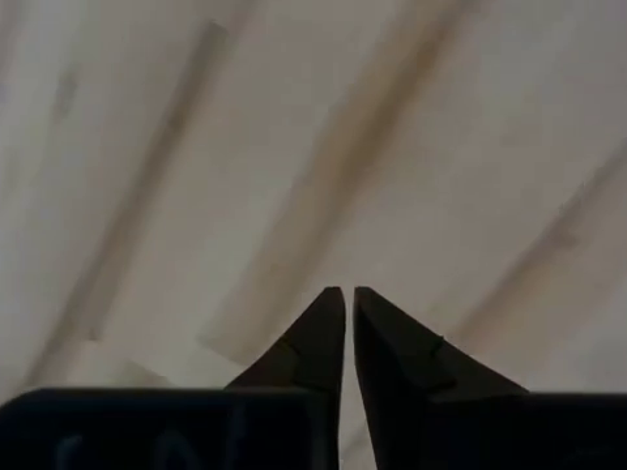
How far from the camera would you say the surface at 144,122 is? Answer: 15.8 cm
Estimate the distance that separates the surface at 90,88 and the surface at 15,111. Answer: 3.3 cm
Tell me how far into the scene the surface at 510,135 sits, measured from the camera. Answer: 15.0 cm
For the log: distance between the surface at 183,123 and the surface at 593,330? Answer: 18.7 cm
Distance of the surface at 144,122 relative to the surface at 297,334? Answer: 11.8 cm
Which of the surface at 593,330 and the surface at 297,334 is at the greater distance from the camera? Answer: The surface at 593,330
